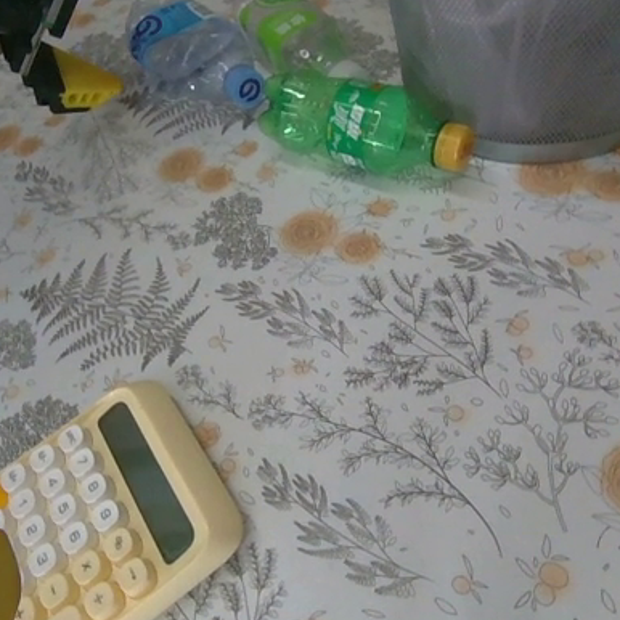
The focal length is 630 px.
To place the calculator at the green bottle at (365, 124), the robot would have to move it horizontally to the right in the image.
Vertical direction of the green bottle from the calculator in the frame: up
